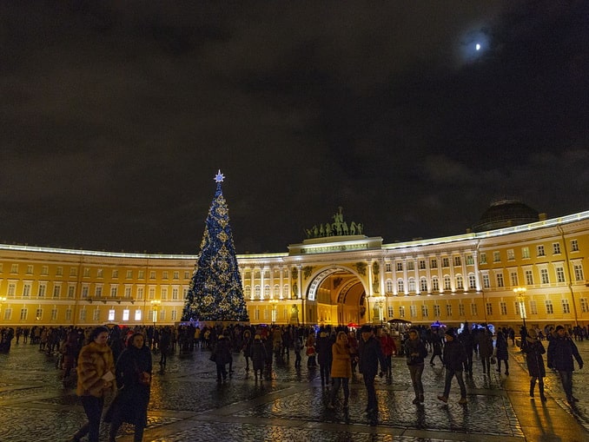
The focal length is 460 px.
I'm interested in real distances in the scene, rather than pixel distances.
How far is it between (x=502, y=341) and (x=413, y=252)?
49132mm

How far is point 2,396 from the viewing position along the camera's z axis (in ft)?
37.9

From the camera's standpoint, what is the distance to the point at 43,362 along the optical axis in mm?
21188

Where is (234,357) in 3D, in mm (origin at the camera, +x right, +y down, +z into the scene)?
(-3357, 7694, 25703)

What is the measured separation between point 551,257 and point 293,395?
49.9 meters

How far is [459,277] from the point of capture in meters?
61.1

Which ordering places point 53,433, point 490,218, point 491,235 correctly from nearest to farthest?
point 53,433 → point 491,235 → point 490,218

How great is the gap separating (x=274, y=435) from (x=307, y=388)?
5567 millimetres

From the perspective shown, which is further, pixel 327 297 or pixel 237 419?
pixel 327 297

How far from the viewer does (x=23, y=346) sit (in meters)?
35.2

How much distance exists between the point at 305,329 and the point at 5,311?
4163 centimetres

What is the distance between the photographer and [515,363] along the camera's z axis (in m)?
21.1

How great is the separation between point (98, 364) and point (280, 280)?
67464mm

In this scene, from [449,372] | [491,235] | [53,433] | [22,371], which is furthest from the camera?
[491,235]

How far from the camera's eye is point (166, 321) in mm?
71062

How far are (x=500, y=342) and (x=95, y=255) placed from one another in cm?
6290

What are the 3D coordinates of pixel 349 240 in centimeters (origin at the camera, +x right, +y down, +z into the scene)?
(865, 300, 7144)

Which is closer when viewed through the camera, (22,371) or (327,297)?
(22,371)

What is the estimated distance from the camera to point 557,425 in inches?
329

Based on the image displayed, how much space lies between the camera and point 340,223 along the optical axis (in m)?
74.9

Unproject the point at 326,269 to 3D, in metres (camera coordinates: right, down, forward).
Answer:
(4.91, 7.53, 70.56)

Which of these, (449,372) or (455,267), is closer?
(449,372)

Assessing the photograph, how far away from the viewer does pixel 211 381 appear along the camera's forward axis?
14734mm
